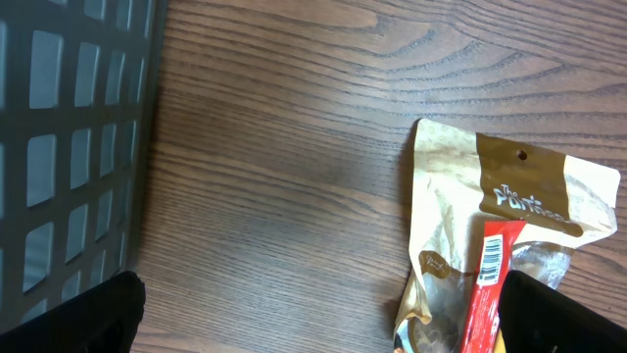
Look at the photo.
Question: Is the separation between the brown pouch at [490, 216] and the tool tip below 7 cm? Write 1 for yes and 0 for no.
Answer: 0

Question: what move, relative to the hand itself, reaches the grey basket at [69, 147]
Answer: Left 11.3 cm, then up 2.1 cm, then forward 6.5 cm.

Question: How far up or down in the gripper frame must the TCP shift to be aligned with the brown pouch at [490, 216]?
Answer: Down 3.9 cm.

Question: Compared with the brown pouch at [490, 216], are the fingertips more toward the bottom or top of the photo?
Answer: Bottom.

